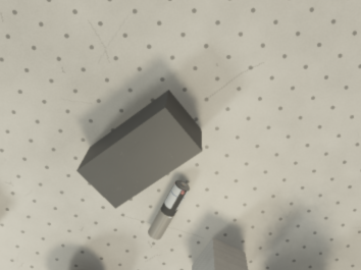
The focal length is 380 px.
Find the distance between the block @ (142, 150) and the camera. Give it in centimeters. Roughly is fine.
21cm.
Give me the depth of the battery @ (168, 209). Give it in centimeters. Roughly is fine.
25cm.
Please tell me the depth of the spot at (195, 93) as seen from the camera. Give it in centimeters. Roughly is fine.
22cm.
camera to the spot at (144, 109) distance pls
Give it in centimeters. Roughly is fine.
22cm.
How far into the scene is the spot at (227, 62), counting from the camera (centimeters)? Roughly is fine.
21cm.
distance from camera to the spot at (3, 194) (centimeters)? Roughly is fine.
26cm.
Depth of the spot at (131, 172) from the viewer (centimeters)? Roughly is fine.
21cm.
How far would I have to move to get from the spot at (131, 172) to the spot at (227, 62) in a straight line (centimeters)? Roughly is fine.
8cm.
